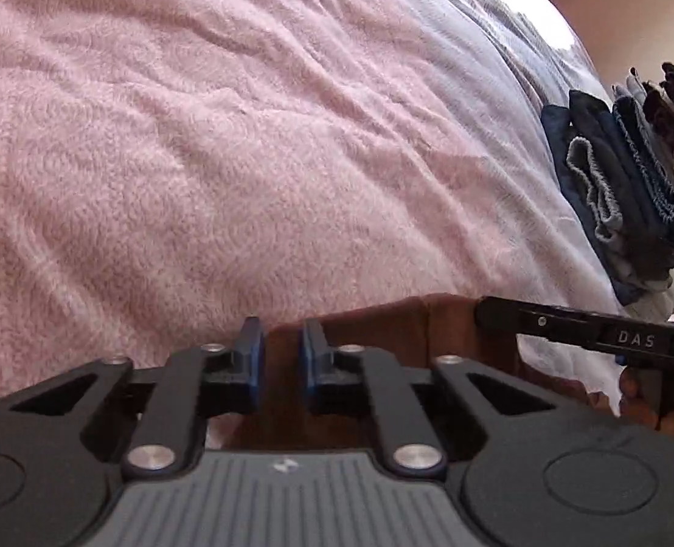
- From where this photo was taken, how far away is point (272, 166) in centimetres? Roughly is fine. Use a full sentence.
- Relative to the camera, point (272, 166) sits at a depth of 19 cm.
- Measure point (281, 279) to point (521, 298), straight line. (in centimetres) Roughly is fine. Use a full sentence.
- The estimated distance from point (521, 298) to point (281, 279) is 20 cm.
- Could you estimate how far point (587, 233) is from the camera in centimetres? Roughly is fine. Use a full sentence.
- The distance from the camera to point (587, 233) is 48 cm.
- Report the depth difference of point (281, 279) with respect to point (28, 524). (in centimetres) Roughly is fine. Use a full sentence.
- In this image, point (281, 279) is behind point (28, 524) by roughly 13 cm.
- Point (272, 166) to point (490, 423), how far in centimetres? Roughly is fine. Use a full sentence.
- From point (272, 166) to point (490, 423) it is 15 cm.
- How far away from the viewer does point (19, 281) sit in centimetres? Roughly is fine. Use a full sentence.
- Looking through the camera, point (19, 281) is about 12 cm away.
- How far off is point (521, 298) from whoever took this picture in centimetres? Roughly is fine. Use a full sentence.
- Along the camera's viewing axis, point (521, 298) is 31 cm out.
